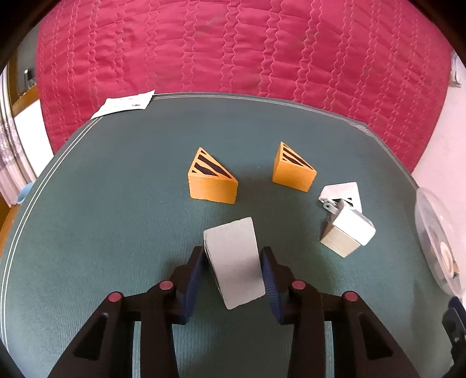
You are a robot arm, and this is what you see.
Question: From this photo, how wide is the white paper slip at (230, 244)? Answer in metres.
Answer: Around 0.029 metres across.

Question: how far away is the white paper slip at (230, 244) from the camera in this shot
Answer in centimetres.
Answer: About 10.0 centimetres.

